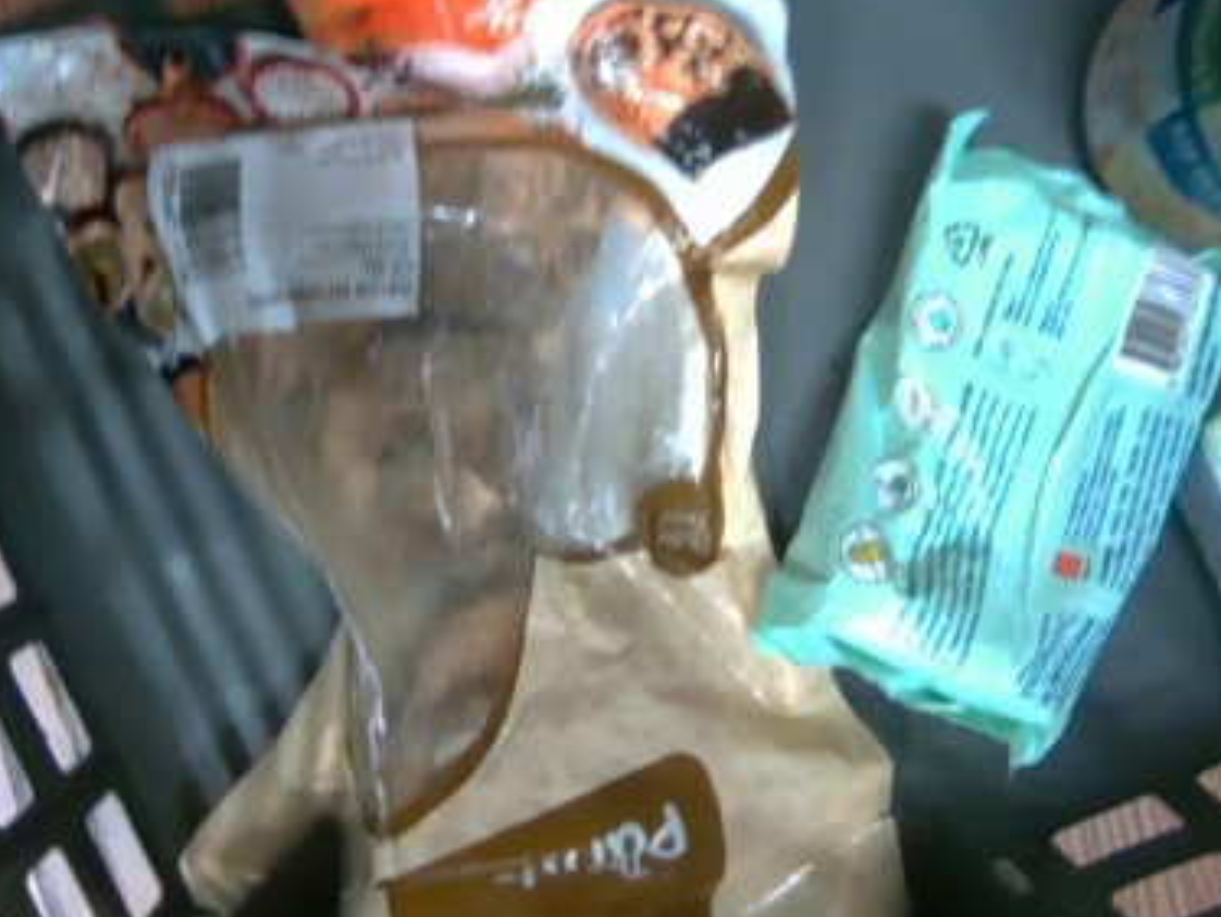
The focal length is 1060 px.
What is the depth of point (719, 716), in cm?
21.7
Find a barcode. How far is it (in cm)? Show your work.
Location: (1173, 279)
Endpoints: (1146, 366), (1182, 258)
Span in pixels = √((1182 − 1146)² + (366 − 258)²) = 114 px
Physical span ≈ 2.5 cm
Distance from the camera = focal length × physical span / span in pixels = 1060 × 2.5 / 114 = 23.2 cm
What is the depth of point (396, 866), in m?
0.21
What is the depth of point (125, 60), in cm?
18.7
